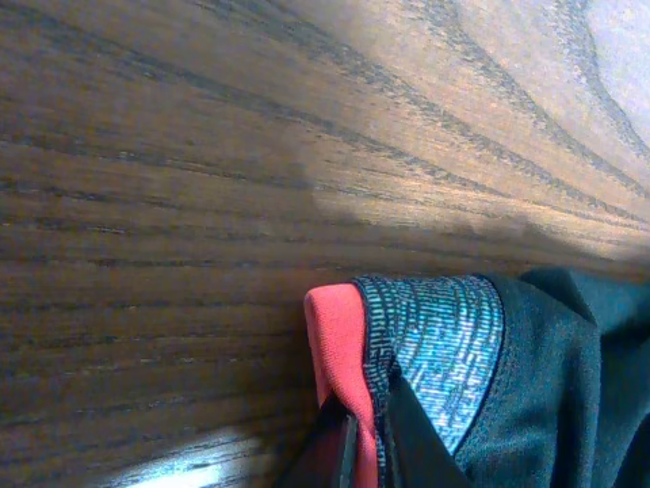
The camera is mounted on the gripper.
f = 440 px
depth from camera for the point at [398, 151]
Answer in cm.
around 9.9 cm
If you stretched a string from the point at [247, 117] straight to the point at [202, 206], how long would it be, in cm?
around 1.8 cm
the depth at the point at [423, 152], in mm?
around 103 mm
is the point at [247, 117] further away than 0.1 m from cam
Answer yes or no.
no
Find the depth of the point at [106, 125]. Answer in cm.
around 7.0 cm
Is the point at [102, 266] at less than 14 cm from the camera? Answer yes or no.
yes
